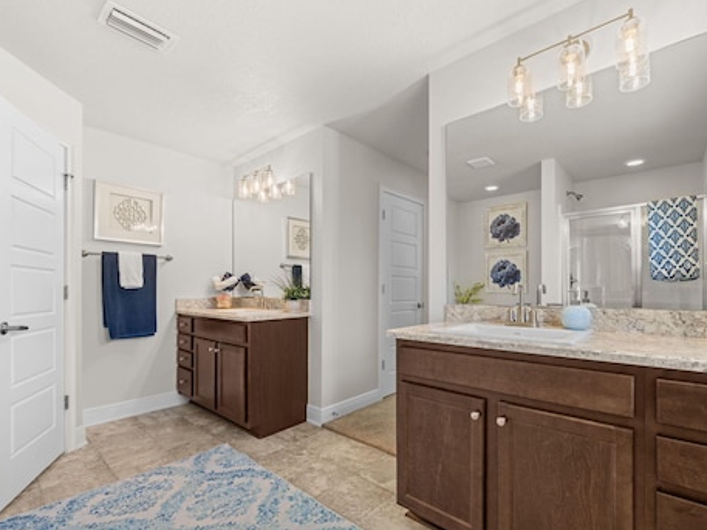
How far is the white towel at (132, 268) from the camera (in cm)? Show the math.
Endpoints: (131, 252), (131, 289)
Real size ≈ 31.4 cm
Apparent size = 289 − 252 = 37 px
Focal length ≈ 370 px
Distance = focal length × real size ÷ apparent size = 370 × 31.4 ÷ 37 = 314.0 cm
